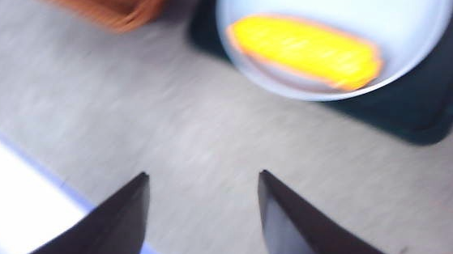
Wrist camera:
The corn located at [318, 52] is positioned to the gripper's right.
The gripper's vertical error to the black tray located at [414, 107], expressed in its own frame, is 0.050 m down.
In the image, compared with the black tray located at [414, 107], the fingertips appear lower.
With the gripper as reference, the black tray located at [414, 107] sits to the right.
